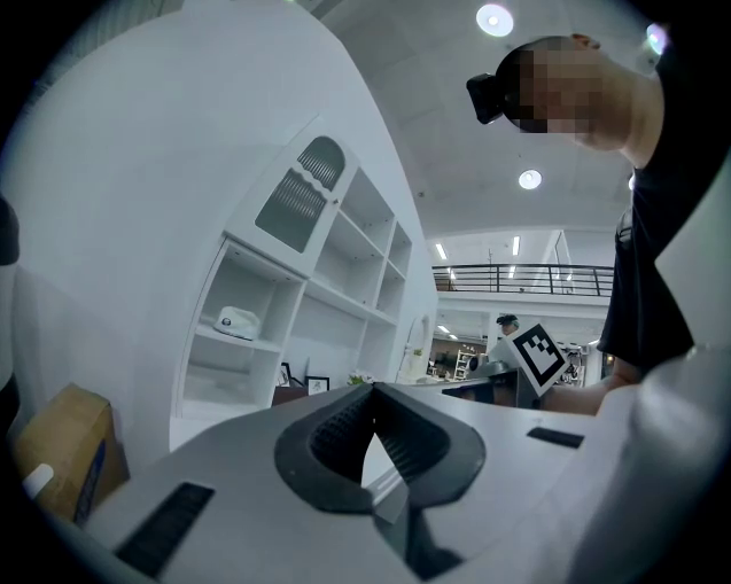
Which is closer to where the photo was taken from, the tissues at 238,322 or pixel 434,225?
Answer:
the tissues at 238,322
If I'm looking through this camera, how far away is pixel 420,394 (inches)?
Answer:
about 3.5 in
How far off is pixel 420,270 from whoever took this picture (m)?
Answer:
about 1.960 m
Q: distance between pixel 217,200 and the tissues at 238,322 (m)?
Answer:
about 0.347 m
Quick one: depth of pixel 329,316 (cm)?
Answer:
about 97.2 cm
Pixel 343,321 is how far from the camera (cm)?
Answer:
about 105.5 cm
